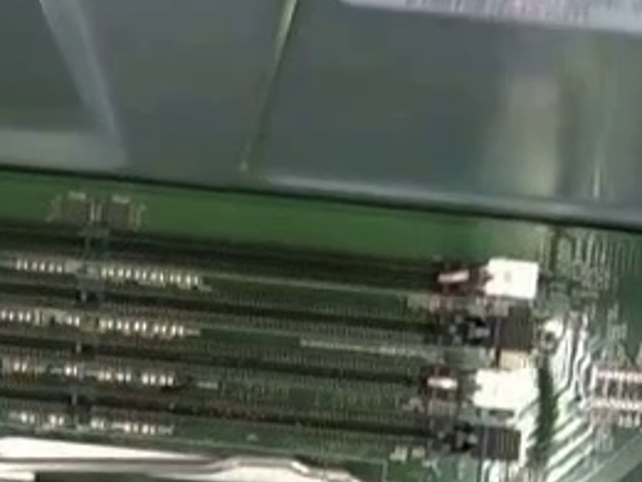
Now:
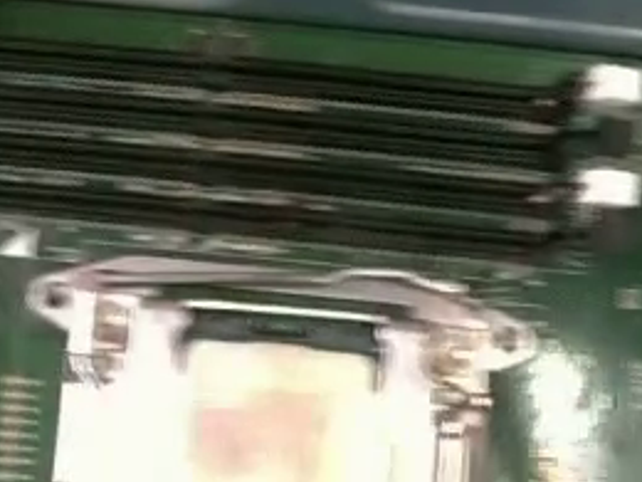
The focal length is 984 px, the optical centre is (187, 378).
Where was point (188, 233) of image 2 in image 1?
[71, 411]
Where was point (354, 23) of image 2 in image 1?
[245, 187]
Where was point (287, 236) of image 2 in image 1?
[172, 417]
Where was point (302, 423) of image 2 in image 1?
out of view
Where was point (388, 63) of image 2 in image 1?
[281, 231]
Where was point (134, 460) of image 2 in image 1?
out of view
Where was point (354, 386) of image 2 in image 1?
out of view
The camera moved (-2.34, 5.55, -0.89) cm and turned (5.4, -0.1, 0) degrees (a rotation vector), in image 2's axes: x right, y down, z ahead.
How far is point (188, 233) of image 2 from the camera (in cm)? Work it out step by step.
In image 1: (71, 411)
Lens distortion: small
Without the rotation = (71, 411) rotated by (-5.4, 0.1, 0) degrees = (72, 504)
Shift in y = 504 - 233 = 271 px
Pixels from centre = 504 - 378 = 126 px
Depth = (focal length × move down - pixels from centre × move ahead) / shift = (984 × 5.55 - 126 × (-0.89)) / 271 = (5461.2 - (-112.14)) / 271 = 5573.34 / 271 = 20.6 cm
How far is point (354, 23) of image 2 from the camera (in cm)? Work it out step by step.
In image 1: (245, 187)
Lens distortion: small
Without the rotation = (245, 187) rotated by (-5.4, 0.1, 0) degrees = (246, 282)
Shift in y = 282 - 23 = 259 px
Pixels from centre = 282 - 378 = -96 px
Depth = (focal length × move down - pixels from centre × move ahead) / shift = (984 × 5.55 - (-96) × (-0.89)) / 259 = (5461.2 - 85.44) / 259 = 5375.76 / 259 = 20.8 cm
